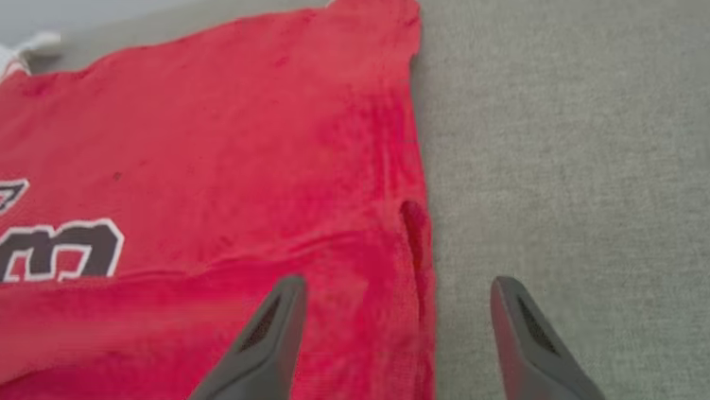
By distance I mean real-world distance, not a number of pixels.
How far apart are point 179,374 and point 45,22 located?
0.611 metres

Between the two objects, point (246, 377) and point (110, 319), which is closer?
point (246, 377)

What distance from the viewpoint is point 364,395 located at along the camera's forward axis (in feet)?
0.491

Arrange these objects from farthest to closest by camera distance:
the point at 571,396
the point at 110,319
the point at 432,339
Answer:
the point at 110,319
the point at 432,339
the point at 571,396

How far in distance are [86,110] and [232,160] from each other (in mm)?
130

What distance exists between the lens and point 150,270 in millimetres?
206

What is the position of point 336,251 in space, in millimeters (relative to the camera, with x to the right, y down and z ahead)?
(-7, 20, 177)

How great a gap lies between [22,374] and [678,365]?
0.251m

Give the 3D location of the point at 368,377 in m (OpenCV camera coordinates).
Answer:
(0.005, 0.059, 0.151)

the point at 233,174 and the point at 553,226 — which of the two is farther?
the point at 233,174

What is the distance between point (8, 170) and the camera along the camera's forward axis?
289 mm

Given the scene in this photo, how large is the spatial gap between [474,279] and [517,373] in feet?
0.285

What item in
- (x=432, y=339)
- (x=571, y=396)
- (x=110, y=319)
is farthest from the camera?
(x=110, y=319)

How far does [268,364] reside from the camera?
8.1cm

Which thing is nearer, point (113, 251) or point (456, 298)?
point (456, 298)

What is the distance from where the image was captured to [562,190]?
17.7 cm

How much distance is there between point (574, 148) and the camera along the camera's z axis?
0.610ft

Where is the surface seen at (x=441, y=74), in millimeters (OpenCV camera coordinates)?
(44, -63, 231)

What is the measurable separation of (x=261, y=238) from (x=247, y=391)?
0.124 metres

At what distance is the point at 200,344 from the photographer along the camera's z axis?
181 mm

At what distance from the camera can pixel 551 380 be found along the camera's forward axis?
7.5 cm

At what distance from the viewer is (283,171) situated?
214 millimetres

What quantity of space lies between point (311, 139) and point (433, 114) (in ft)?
0.191
